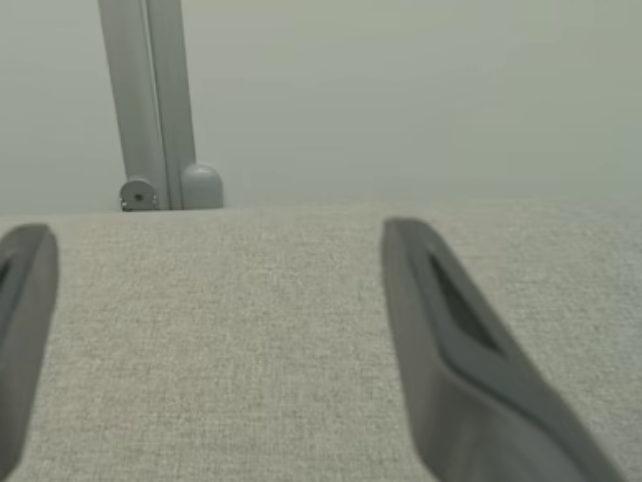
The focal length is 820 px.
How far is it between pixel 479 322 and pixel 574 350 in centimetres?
26.4

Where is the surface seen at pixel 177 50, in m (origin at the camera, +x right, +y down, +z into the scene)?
(-0.126, -0.170, 0.711)

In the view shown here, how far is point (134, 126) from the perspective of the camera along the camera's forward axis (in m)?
0.739

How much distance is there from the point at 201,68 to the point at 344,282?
396 mm

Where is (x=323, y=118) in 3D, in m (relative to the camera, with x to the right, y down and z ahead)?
(0.002, -0.112, 0.751)

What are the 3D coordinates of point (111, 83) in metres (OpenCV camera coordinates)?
(-0.188, -0.142, 0.713)

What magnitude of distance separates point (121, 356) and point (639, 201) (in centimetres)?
29.3

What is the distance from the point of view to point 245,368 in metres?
0.329

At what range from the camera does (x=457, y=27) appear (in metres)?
0.711

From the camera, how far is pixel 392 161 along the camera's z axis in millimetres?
776

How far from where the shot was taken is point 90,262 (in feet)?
1.316

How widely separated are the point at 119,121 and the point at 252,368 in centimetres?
46.3

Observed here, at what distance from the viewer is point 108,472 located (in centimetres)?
28.0

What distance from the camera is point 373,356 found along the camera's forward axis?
1.103ft

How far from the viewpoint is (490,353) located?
0.295 feet

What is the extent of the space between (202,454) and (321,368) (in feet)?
0.209

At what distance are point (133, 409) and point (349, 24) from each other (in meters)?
0.481

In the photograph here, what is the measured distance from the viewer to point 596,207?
0.459 metres
